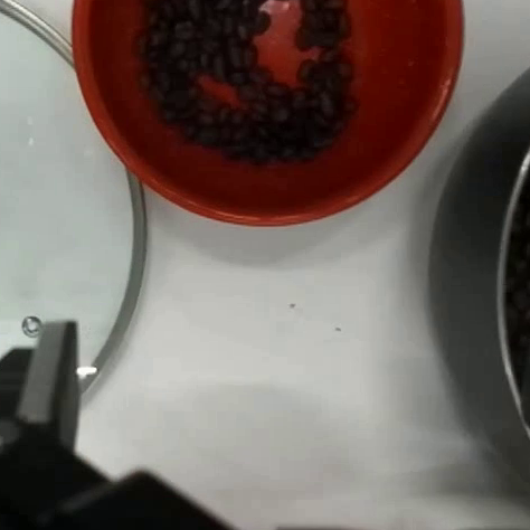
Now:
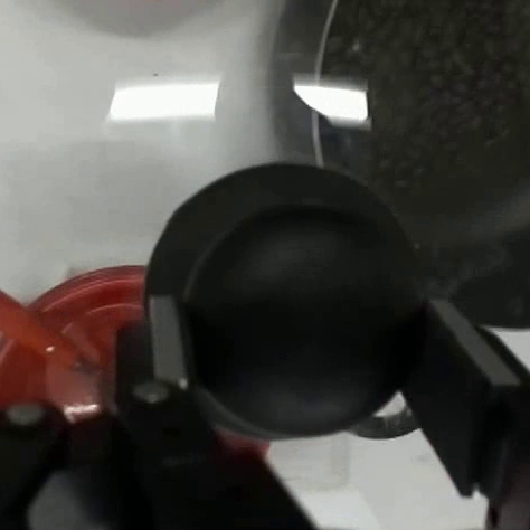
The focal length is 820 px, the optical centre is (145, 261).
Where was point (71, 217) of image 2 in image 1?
[206, 477]
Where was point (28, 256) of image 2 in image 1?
hidden
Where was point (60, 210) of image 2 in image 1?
[194, 469]
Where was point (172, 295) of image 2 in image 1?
moved
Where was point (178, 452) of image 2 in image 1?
on the gripper
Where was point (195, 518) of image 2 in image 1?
on the gripper
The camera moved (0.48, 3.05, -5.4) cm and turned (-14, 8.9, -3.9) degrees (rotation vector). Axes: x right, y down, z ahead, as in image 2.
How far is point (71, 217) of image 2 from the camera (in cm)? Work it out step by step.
Same point in image 1: (206, 477)
Lens distortion: small
Without the rotation = (206, 477) rotated by (14, -8.9, 3.9) degrees = (70, 271)
Disparity in y = 271 - 217 = 54 px
Pixels from centre = 271 - 261 = 10 px
Depth = (focal length × move down - pixels from centre × move ahead) / disparity = (820 × 3.05 - 10 × (-5.4)) / 54 = (2501 - (-54)) / 54 = 2555 / 54 = 47.3 cm
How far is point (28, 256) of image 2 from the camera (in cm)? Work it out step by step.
Same point in image 1: hidden, so can't triangulate
Depth ≈ 47.7 cm
